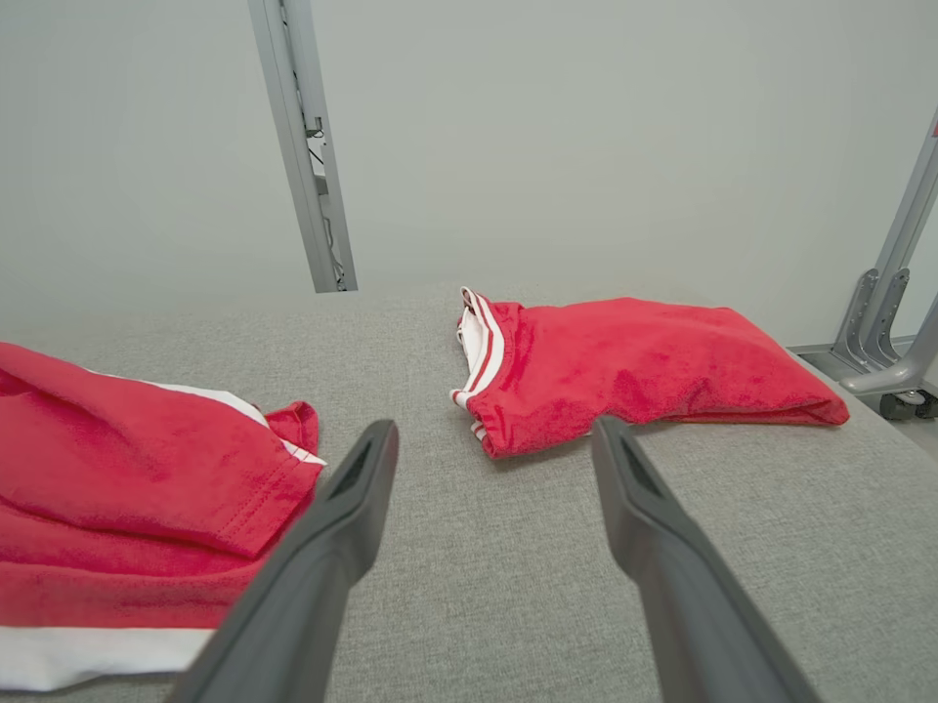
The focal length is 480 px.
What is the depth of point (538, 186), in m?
0.76
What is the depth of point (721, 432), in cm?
28.6
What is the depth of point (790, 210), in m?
0.84
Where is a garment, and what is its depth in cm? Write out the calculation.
Pixel: (638, 359)
Endpoints: (469, 371), (835, 393)
Size in pixels = √((835 − 469)² + (393 − 371)²) = 367 px
Physical size ≈ 22.2 cm
Distance = focal length × physical size / size in pixels = 480 × 22.2 / 367 = 29.0 cm
